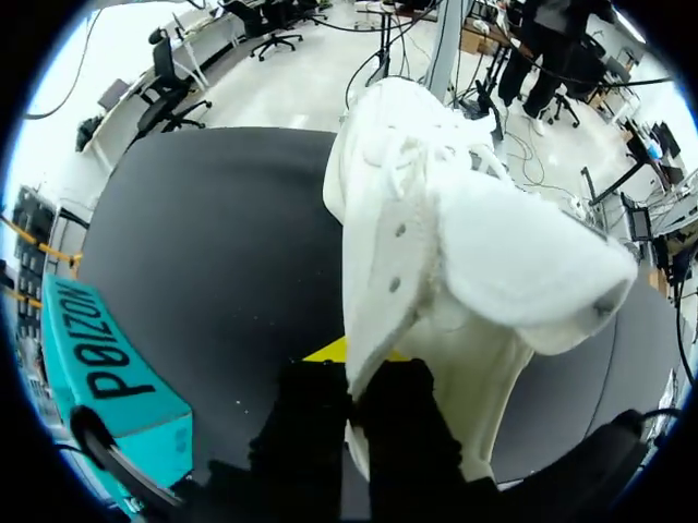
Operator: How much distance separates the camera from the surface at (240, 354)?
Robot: That's 21 centimeters.
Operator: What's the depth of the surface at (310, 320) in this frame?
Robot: Looks like 21 centimeters.
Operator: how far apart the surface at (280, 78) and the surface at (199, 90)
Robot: Around 121 centimeters.
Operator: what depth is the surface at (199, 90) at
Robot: 169 centimeters from the camera.
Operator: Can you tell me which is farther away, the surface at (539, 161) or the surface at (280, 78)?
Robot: The surface at (280, 78) is farther.
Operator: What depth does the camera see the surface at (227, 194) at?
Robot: Roughly 27 centimeters.
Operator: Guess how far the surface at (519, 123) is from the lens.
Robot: Somewhere near 125 centimeters.
